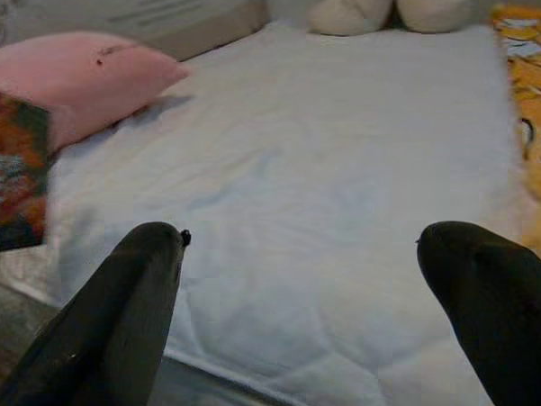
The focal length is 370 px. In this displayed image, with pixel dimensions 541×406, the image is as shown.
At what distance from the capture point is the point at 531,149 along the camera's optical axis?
16.48 inches

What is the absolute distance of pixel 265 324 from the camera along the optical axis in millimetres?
295

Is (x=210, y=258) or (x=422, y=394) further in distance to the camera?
(x=210, y=258)

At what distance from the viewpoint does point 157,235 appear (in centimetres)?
9.2

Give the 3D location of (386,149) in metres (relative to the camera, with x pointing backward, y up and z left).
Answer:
(-0.482, 0.071, -0.154)

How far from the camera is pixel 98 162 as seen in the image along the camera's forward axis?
1.721 feet

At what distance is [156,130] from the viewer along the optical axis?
602 mm

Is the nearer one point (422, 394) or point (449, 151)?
point (422, 394)

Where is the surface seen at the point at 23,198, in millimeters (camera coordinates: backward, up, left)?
(-312, 4, 209)

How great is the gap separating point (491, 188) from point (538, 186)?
0.041 m

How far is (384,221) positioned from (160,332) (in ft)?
1.016

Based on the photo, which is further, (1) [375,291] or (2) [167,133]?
(2) [167,133]

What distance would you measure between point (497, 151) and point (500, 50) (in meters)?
0.493

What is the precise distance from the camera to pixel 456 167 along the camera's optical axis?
42.5cm

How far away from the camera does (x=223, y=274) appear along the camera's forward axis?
0.331 meters

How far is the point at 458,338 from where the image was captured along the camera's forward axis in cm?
8.6

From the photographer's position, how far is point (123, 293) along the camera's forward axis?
2.62 inches

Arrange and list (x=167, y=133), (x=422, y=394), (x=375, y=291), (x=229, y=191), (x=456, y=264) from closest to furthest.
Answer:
(x=456, y=264), (x=422, y=394), (x=375, y=291), (x=229, y=191), (x=167, y=133)

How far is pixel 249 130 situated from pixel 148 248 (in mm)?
508

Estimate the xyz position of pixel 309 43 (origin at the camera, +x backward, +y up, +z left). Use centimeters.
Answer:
(-102.2, 44.8, -10.9)

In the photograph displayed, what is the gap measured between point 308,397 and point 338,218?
0.563 feet

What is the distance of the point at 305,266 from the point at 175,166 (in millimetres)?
258

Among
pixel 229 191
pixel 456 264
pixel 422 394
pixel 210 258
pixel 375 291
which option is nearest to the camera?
pixel 456 264
